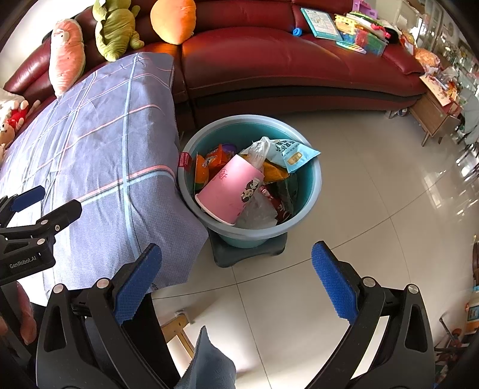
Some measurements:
Input: Which half of the picture would contain the part of the plaid cloth near (102, 146), right or left, after a flip that keeps the left and right edges where they are?
Output: left
Input: In the picture, is moving to the plaid cloth near (102, 146) from the centre a move away from or towards the right edge?
Output: away from
